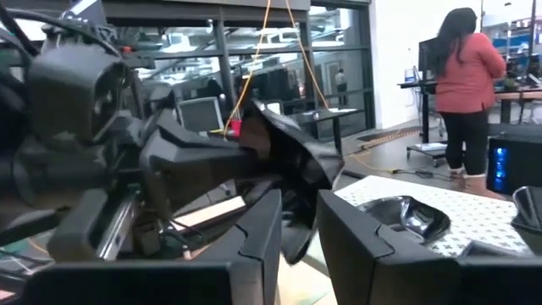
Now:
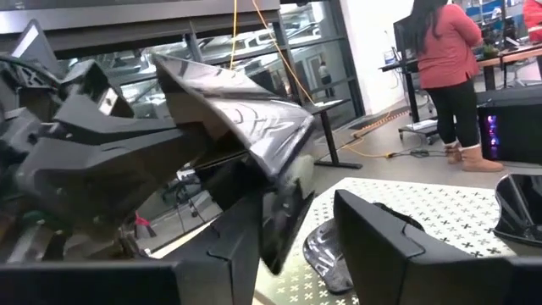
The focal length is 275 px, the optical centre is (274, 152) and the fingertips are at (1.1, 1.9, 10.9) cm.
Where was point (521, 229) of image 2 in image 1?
[532, 227]
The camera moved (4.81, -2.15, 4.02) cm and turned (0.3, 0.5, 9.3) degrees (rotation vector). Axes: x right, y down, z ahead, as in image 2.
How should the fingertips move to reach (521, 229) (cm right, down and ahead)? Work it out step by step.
Match in image 1: (532, 227)
Lens distortion: small
Without the rotation = (532, 227) rotated by (-0.3, -0.5, -9.3) degrees = (537, 186)
Disparity in y = 186 − 229 = -43 px
Pixels from centre = 186 − 152 = 34 px
Depth = (focal length × move down − pixels from centre × move ahead) ÷ disparity = (275 × (-2.15) − 34 × 4.02) ÷ (-43) = (-591.25 − 136.68) ÷ (-43) = -727.93 ÷ (-43) = 16.9 cm
Right of the camera ≈ 15.4 cm
Down from the camera ≈ 4.8 cm
From the fingertips = (right, down, depth) − fingertips = (15.4, 4.8, 16.9) − (1.1, 1.9, 10.9) = (14.3, 2.9, 6.0) cm
Would closing now pinch that exact spot? no
